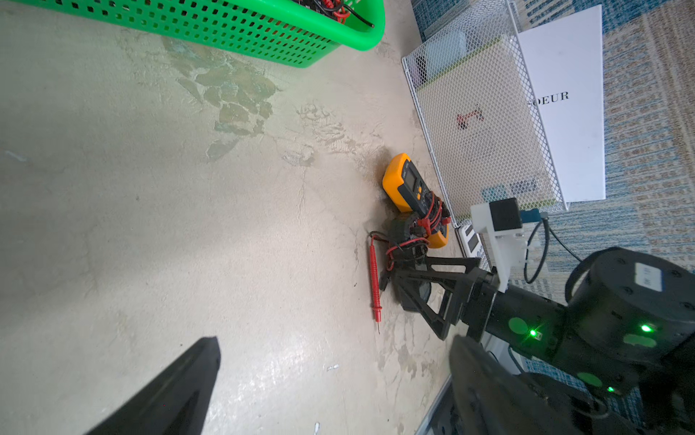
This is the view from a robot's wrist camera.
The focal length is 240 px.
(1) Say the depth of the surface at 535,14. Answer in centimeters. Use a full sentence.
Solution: The estimated depth of the surface at 535,14 from the camera is 47.7 centimeters.
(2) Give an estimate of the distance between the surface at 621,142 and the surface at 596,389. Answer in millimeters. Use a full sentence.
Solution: Between the surface at 621,142 and the surface at 596,389, the distance is 434 millimeters.
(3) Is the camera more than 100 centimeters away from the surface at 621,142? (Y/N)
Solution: N
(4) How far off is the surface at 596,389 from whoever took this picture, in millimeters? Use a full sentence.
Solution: Measured from the camera, the surface at 596,389 is 213 millimeters away.
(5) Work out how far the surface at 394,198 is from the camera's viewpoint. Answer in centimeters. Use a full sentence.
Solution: The range from the camera to the surface at 394,198 is 34.7 centimeters.
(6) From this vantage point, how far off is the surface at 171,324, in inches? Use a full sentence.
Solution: In camera coordinates, the surface at 171,324 has a depth of 6.9 inches.
